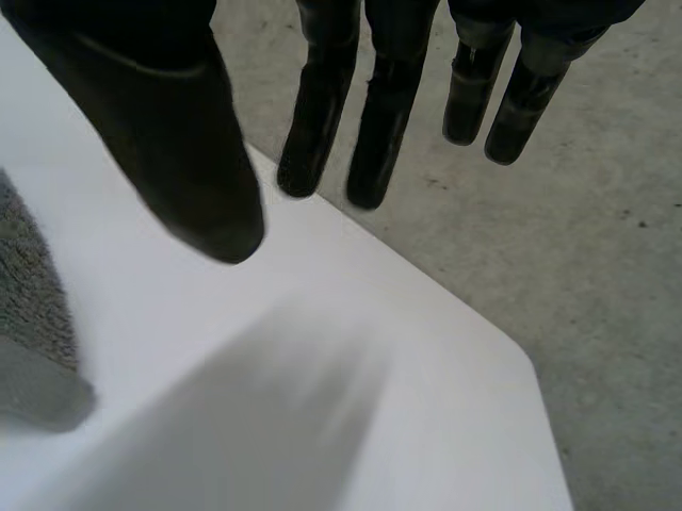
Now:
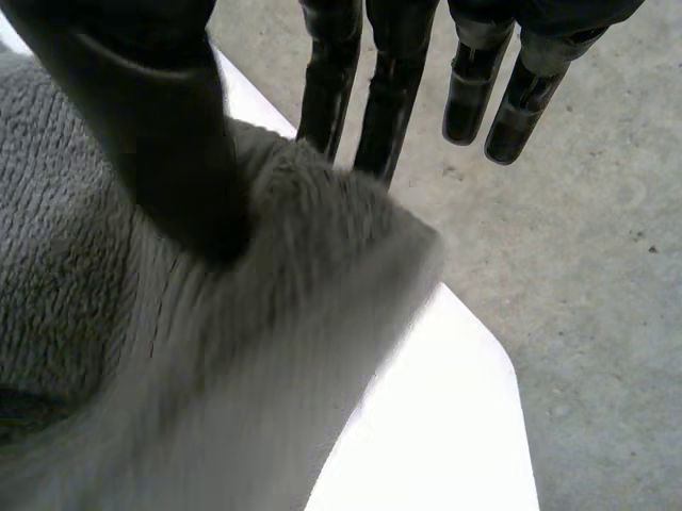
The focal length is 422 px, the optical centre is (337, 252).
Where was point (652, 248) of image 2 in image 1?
[641, 223]
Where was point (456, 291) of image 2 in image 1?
[462, 297]
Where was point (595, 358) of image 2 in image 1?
[611, 340]
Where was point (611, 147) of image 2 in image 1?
[579, 135]
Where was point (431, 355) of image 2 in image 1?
[439, 358]
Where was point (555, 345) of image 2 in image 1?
[569, 334]
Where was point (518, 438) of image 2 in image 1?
[541, 428]
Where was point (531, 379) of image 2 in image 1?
[552, 372]
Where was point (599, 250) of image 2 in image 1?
[590, 234]
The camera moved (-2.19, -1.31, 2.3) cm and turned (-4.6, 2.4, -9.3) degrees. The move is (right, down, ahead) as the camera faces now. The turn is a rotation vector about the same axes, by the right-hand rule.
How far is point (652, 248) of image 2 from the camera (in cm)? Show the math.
In image 1: (641, 223)
Lens distortion: small
With the camera's turn undone = (641, 223) rotated by (4.6, -2.4, 9.3) degrees = (619, 237)
Parallax in x = 619 − 652 = -33 px
Pixels from centre = 619 − 337 = 282 px
Depth = (focal length × move right − pixels from centre × move ahead) / parallax = (422 × (-2.19) − 282 × 2.3) / (-33) = (-924.18 − 648.6) / (-33) = -1572.78 / (-33) = 47.7 cm
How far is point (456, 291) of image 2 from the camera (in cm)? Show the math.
In image 1: (462, 297)
Lens distortion: small
With the camera's turn undone = (462, 297) rotated by (4.6, -2.4, 9.3) degrees = (436, 281)
Parallax in x = 436 − 456 = -20 px
Pixels from centre = 436 − 337 = 99 px
Depth = (focal length × move right − pixels from centre × move ahead) / parallax = (422 × (-2.19) − 99 × 2.3) / (-20) = (-924.18 − 227.7) / (-20) = -1151.88 / (-20) = 57.6 cm
